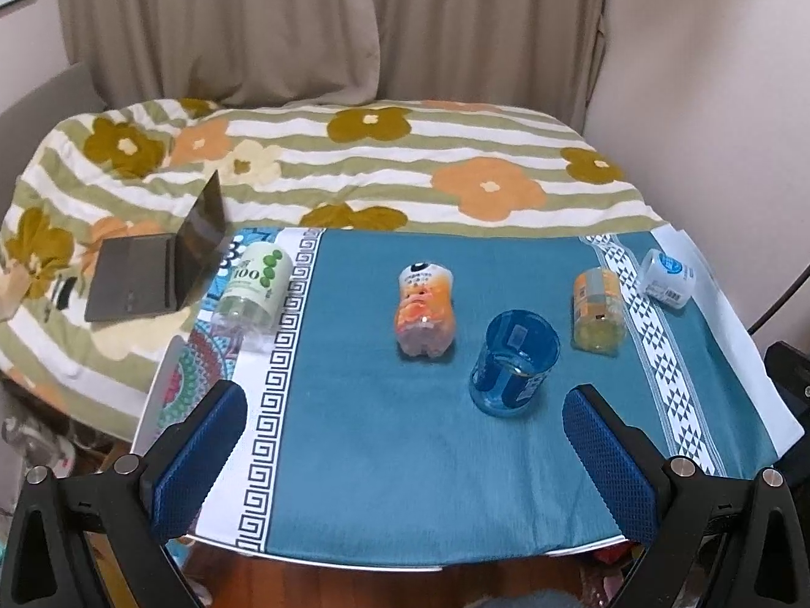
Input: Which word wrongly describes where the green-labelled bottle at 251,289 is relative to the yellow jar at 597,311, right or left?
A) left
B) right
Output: B) right
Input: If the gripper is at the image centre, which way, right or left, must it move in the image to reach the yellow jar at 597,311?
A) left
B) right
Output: B) right
